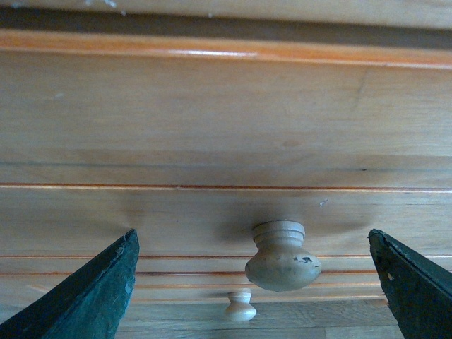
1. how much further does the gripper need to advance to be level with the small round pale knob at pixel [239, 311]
Roughly 5.8 cm ahead of the tips.
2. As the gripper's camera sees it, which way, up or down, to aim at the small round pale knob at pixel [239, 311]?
Down.
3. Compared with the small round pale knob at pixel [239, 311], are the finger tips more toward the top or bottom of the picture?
The finger tips are nearer the top of the picture than the small round pale knob at pixel [239, 311].
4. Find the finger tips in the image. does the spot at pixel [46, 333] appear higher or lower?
The spot at pixel [46, 333] is lower in the image.
